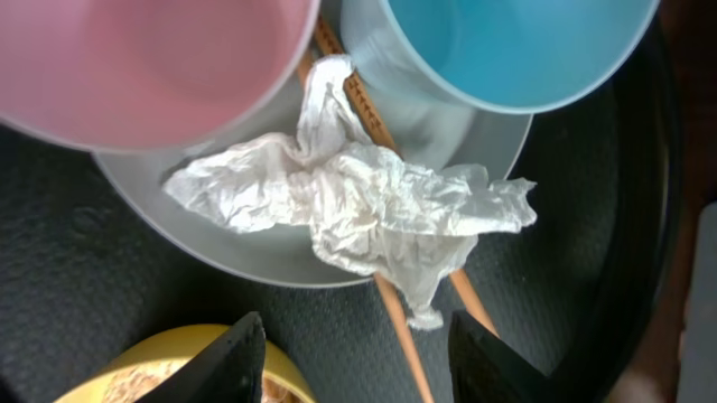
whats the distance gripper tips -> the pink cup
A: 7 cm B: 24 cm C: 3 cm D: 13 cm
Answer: D
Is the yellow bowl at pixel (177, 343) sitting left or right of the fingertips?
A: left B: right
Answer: A
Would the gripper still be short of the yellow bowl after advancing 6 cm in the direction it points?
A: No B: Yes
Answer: A
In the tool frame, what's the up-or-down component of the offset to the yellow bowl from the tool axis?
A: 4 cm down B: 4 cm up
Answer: A
